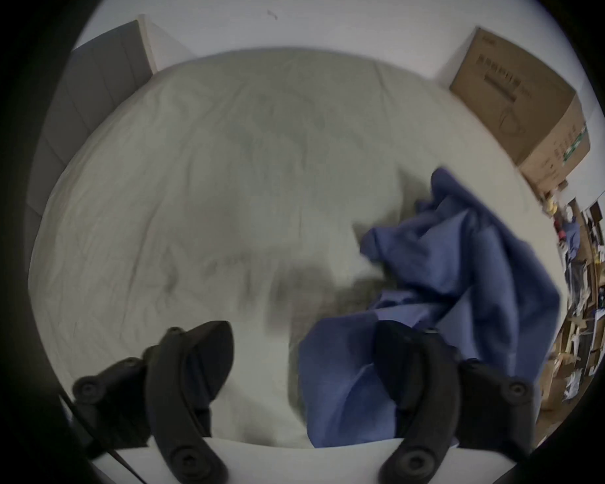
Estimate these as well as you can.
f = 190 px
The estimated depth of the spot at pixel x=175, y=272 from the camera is 6 in.
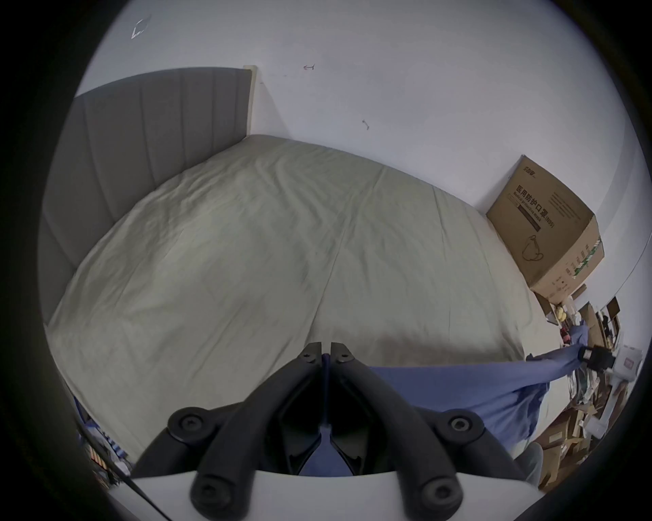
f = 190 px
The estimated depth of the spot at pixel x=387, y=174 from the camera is 31 in.
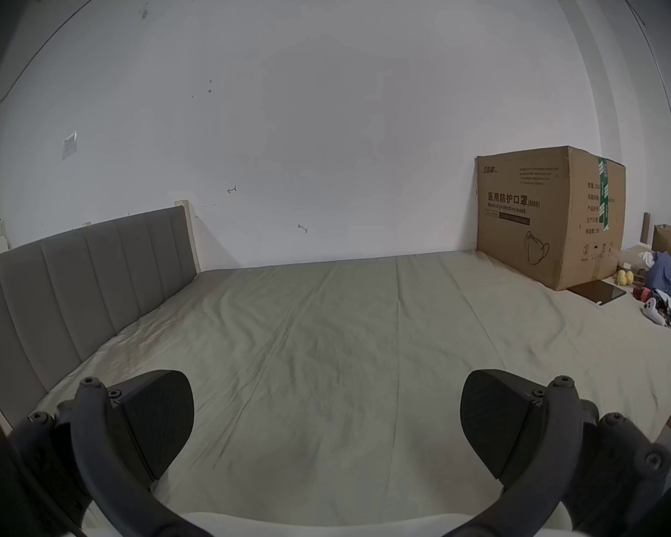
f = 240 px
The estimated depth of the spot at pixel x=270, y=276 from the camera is 40 in.
